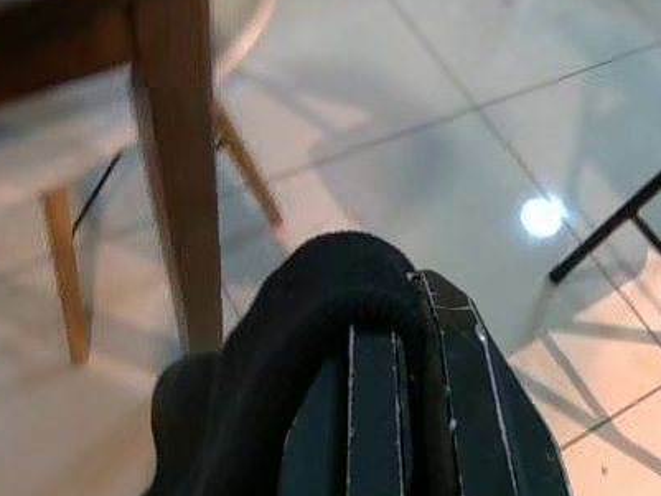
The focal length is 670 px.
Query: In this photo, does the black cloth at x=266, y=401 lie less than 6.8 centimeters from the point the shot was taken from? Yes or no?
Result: no
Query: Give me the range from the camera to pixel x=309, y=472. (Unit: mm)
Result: roughly 70 millimeters
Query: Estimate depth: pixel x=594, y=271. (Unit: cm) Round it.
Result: roughly 112 centimeters
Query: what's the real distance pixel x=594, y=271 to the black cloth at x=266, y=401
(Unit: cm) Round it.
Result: roughly 113 centimeters
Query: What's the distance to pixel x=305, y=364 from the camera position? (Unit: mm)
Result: roughly 89 millimeters
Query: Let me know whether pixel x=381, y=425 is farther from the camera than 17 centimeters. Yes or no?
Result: no
